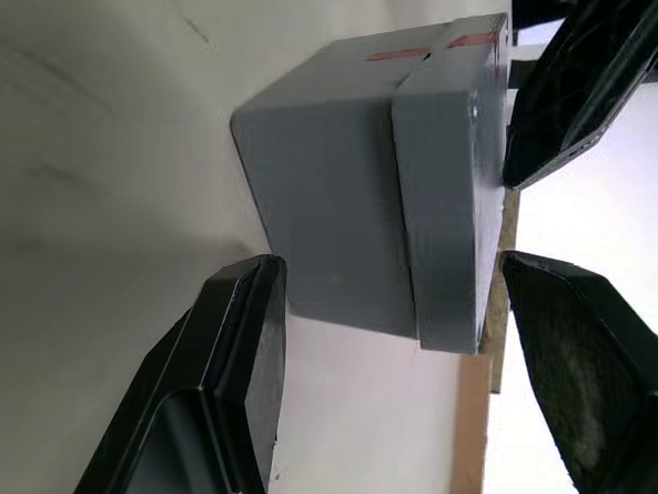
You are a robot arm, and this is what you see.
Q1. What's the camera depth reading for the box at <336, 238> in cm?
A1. 10.6 cm

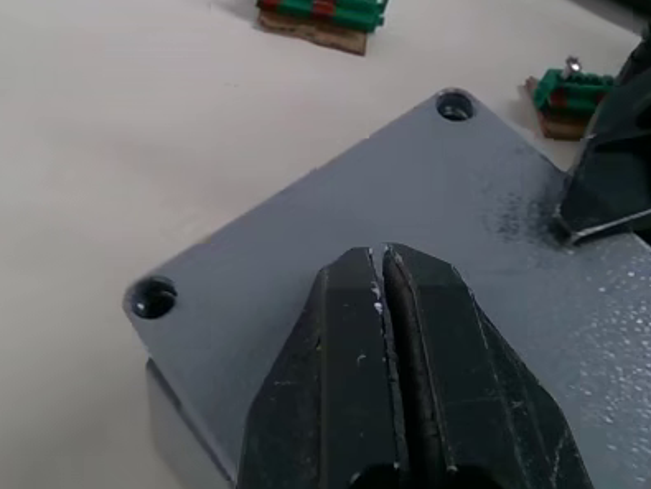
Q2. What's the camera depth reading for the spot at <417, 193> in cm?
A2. 12.1 cm

